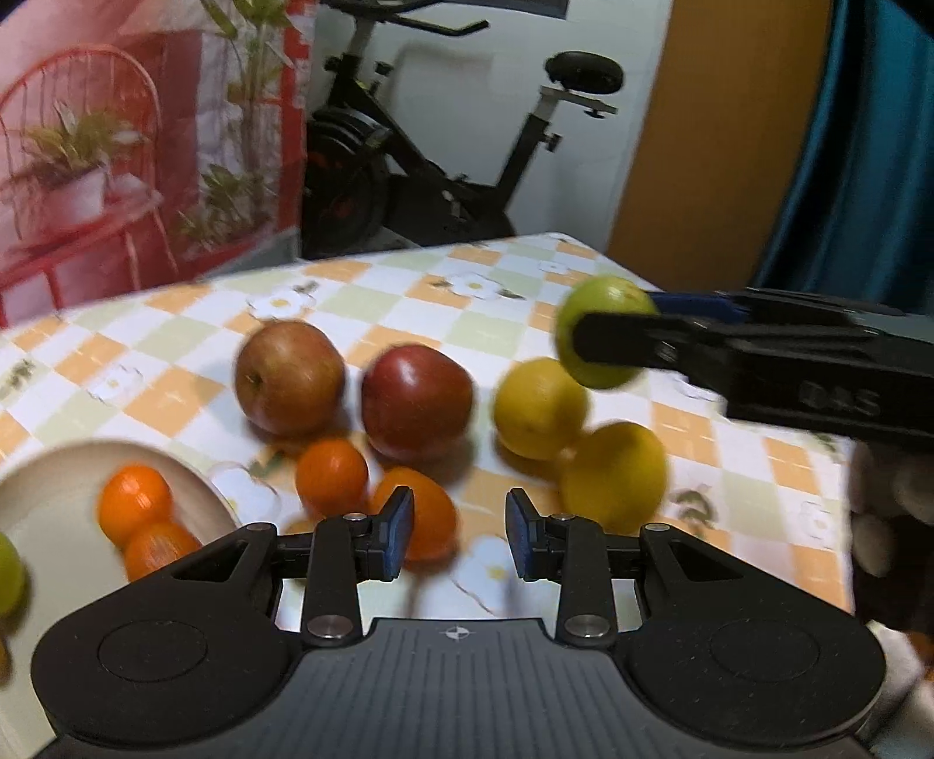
Q: With the camera turned upside down around its lens axis, which side of the green fruit located at <601, 293> would the dark red apple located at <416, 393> be on, right or left?
[1] right [2] left
A: 1
Q: Moving leftward in the image from the small brown round fruit located at <290, 372>, is the gripper heading toward or away from the green fruit located at <601, 293>?
[1] away from [2] toward
A: 1
Q: Is a right pan the correct fix for the small brown round fruit located at <290, 372> being off-centre?
[1] yes [2] no
A: 2
